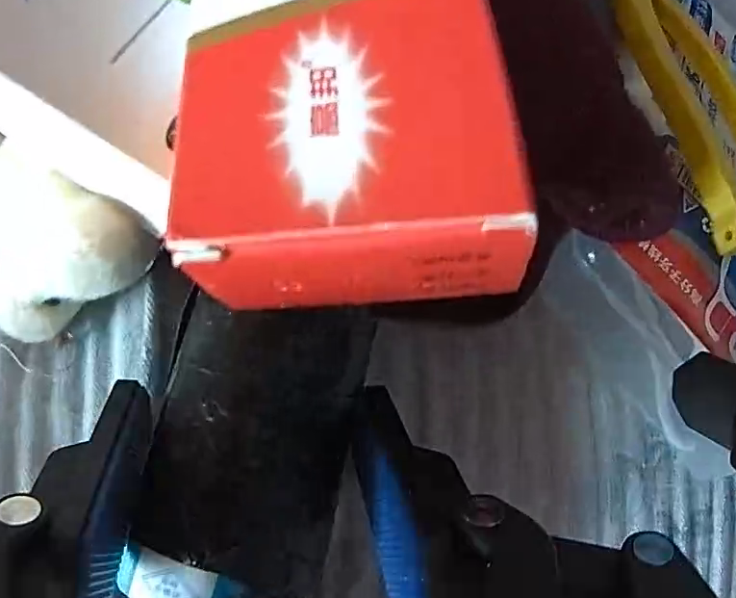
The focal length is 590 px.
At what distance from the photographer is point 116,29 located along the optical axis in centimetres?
8.1

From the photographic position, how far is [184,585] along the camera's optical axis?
0.262 feet

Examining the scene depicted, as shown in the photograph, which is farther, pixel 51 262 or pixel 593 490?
pixel 593 490

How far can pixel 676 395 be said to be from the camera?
4.60 inches

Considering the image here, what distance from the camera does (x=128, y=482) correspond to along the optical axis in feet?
0.275

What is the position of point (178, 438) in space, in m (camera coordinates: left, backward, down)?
(0.030, -0.092, 0.023)

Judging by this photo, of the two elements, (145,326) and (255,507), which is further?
(145,326)

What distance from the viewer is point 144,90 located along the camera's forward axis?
0.267 feet

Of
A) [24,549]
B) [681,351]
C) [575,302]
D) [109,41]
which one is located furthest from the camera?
[575,302]

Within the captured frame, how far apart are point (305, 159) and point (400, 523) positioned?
0.173 feet

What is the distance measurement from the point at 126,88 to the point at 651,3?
16.4cm

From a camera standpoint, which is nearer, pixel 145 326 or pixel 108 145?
pixel 108 145

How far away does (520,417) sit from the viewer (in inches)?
5.50

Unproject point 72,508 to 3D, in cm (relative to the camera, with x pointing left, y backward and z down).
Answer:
(3.9, -7.0, 3.0)

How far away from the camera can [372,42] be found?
0.064 meters

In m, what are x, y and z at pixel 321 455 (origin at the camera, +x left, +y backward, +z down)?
(0.007, -0.097, 0.026)

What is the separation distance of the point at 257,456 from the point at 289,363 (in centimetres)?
1.7

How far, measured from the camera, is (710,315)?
0.124 m

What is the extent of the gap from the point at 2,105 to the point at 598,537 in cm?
15.8

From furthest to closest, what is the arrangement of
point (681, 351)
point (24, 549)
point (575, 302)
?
1. point (575, 302)
2. point (681, 351)
3. point (24, 549)

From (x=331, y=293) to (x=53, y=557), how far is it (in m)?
0.049

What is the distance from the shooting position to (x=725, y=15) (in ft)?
0.719
